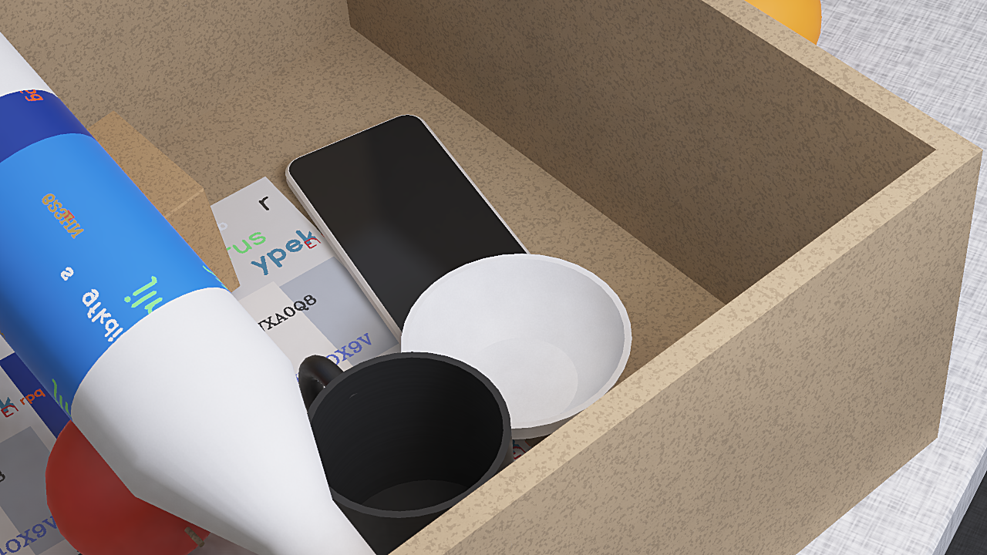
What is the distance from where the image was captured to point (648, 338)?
36.22 inches

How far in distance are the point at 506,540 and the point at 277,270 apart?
12.79 inches

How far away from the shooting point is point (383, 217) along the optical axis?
3.181 feet

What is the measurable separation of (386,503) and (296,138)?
9.31 inches

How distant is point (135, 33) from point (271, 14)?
8.3cm

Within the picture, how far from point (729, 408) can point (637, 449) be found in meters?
0.05

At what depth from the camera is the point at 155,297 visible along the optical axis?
2.446 feet

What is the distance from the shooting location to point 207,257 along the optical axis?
36.42 inches

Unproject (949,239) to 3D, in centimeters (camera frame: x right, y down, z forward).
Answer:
(17.2, -1.4, 77.4)

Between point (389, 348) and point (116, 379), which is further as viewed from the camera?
point (389, 348)

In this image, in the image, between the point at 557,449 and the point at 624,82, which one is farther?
the point at 624,82

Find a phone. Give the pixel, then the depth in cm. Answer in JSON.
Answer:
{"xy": [398, 212], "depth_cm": 97.1}

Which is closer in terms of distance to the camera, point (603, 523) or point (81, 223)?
point (603, 523)

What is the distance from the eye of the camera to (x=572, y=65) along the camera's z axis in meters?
0.92

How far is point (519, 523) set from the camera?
0.67m

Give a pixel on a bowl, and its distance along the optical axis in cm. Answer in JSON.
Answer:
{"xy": [527, 334], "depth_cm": 91.3}

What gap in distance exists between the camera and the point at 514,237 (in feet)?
3.14

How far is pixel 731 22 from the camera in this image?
0.81 m

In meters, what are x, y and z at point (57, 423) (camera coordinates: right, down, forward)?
(-0.192, 0.064, 0.907)
